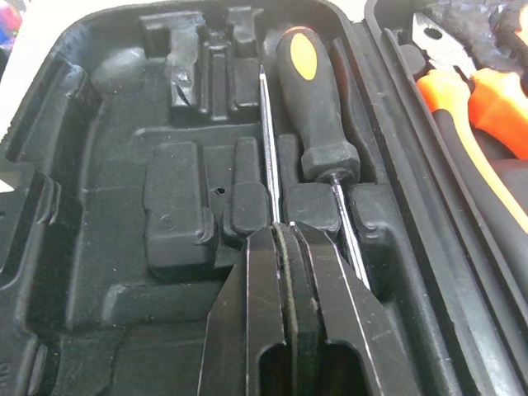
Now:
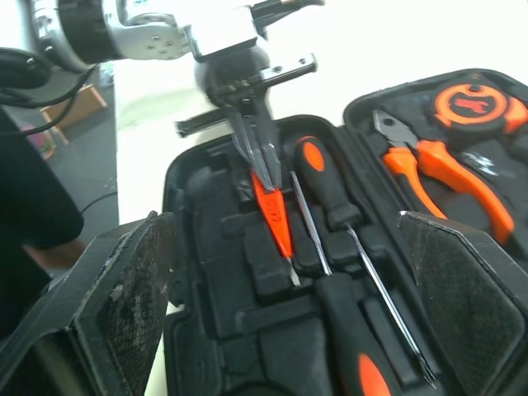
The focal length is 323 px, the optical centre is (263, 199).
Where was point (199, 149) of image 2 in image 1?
[126, 13]
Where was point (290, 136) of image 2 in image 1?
[278, 26]
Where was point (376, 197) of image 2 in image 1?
[392, 139]
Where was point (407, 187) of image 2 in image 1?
[448, 131]
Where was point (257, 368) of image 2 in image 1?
out of view
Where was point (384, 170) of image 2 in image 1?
[414, 97]
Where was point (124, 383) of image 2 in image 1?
on the gripper
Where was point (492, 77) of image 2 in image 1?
out of view
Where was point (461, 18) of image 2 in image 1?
out of view
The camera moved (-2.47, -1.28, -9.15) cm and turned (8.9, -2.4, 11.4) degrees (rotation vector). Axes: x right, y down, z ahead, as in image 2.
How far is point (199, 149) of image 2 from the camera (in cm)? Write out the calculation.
Match in image 1: (126, 13)
Lens distortion: small
Without the rotation = (126, 13) rotated by (-8.9, 2.4, -11.4) degrees = (124, 103)
Parallax in x = 124 - 199 = -75 px
Pixels from centre = 124 - 263 = -139 px
Depth = (focal length * move right - pixels from centre * move ahead) / parallax = (323 * (-2.47) - (-139) * (-9.15)) / (-75) = (-797.81 - 1271.85) / (-75) = -2069.66 / (-75) = 27.6 cm
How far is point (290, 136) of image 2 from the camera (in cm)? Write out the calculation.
Match in image 1: (278, 26)
Lens distortion: small
Without the rotation = (278, 26) rotated by (-8.9, 2.4, -11.4) degrees = (263, 85)
Parallax in y = 85 - 136 = -51 px
Pixels from centre = 85 - 199 = -114 px
Depth = (focal length * move down - pixels from centre * move ahead) / parallax = (323 * (-1.28) - (-114) * (-9.15)) / (-51) = (-413.44 - 1043.1) / (-51) = -1456.54 / (-51) = 28.6 cm
